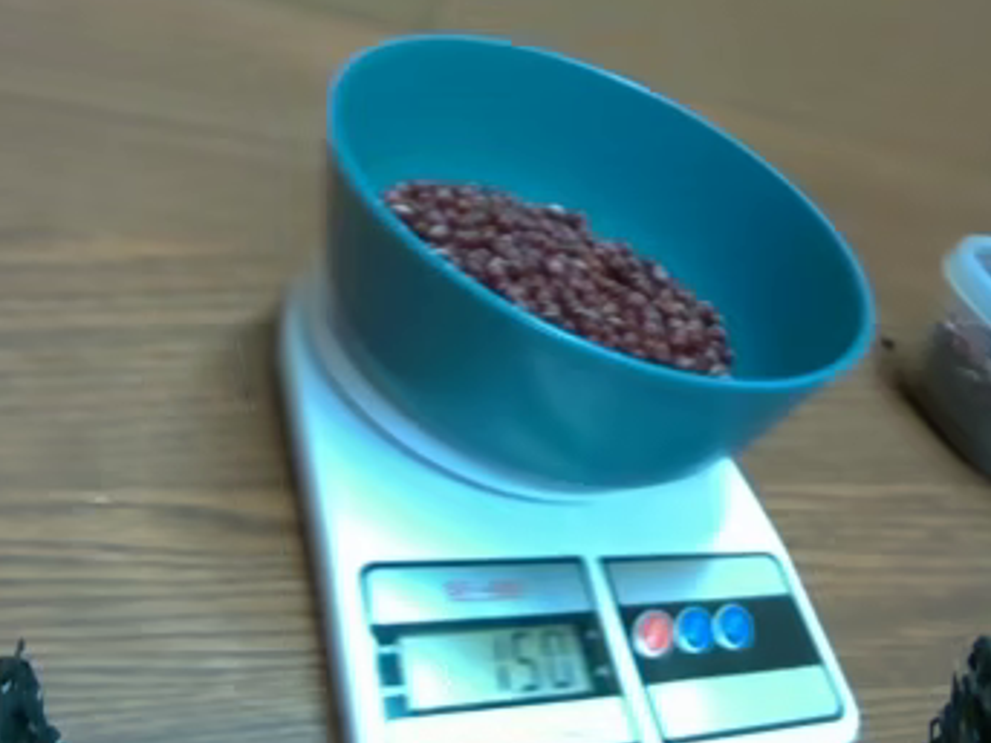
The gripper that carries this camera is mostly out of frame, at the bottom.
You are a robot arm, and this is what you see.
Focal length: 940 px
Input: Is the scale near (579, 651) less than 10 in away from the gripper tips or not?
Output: yes
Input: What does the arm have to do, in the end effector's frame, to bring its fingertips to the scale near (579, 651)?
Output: right: 0.7 in, down: 4.1 in, forward: 5.0 in
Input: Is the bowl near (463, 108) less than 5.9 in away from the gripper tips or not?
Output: no
